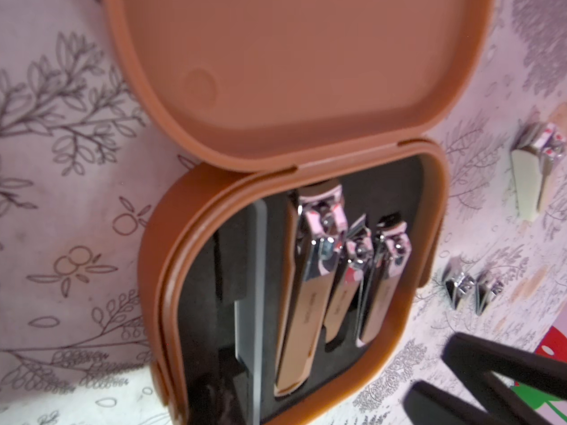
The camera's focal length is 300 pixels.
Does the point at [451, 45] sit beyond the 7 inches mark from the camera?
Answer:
no
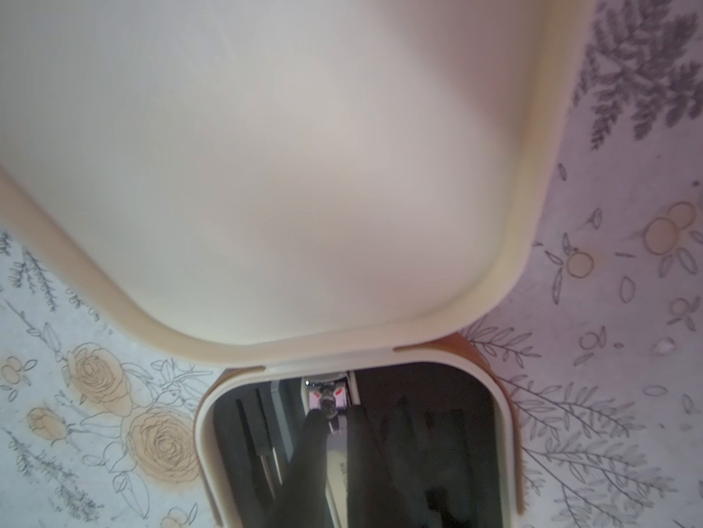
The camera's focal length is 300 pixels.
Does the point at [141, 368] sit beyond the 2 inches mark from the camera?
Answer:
yes
